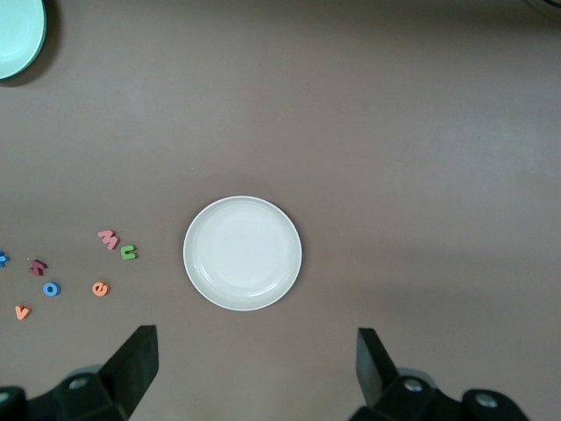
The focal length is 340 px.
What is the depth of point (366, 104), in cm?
55.5
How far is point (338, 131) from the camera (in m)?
0.562
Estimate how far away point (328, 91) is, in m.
0.553
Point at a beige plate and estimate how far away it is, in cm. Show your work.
Pixel: (242, 253)
Opposite edges: (183, 253), (301, 253)
Apparent span = 301 - 183 = 118 px
Real span ≈ 20.0 cm
Distance from the camera = focal length * real span / apparent span = 340 * 20.0 / 118 = 57.6 cm
